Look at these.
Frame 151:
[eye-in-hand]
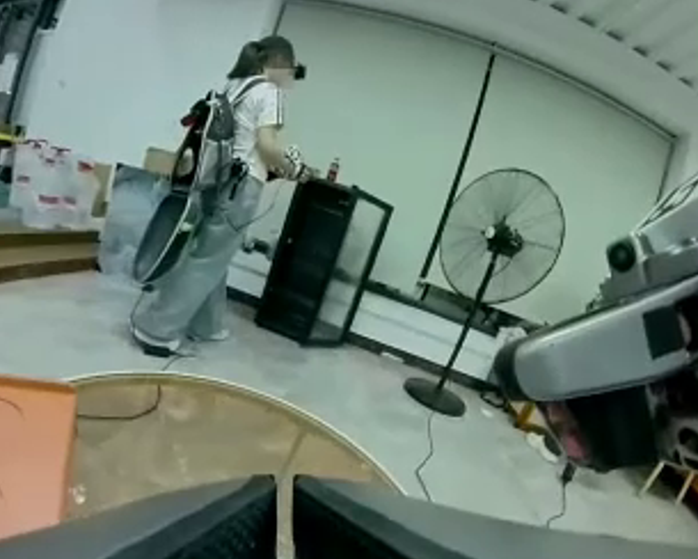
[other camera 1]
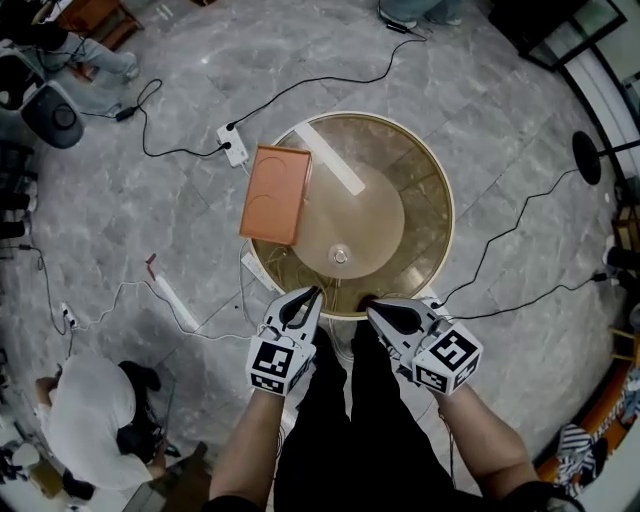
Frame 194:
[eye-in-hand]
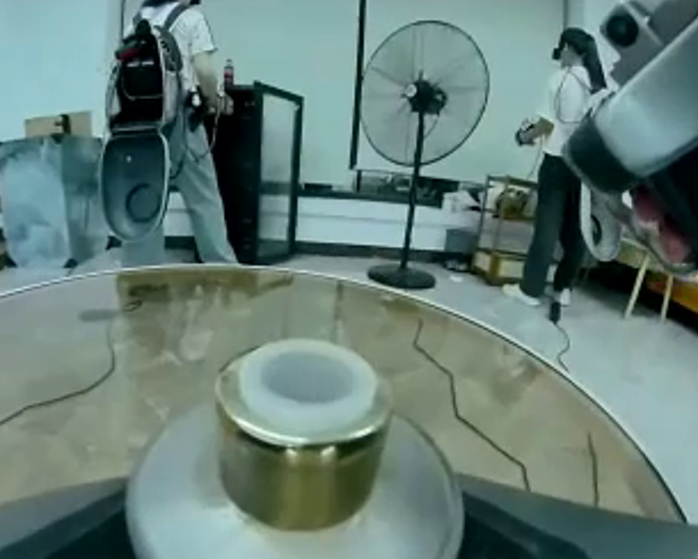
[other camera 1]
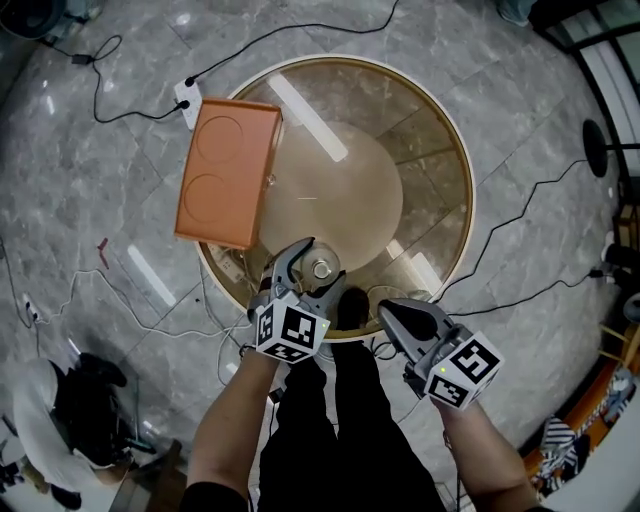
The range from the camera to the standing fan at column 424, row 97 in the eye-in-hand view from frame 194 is 181 centimetres.
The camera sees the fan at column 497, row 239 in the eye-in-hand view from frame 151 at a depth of 198 centimetres.
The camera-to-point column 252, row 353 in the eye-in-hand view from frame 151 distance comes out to 186 centimetres.
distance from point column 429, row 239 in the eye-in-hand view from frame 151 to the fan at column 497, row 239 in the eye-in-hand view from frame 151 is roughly 76 centimetres
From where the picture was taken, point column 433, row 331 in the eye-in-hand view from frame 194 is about 40 centimetres away.
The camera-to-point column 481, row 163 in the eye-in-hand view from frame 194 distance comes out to 272 centimetres.
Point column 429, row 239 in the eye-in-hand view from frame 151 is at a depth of 270 centimetres.
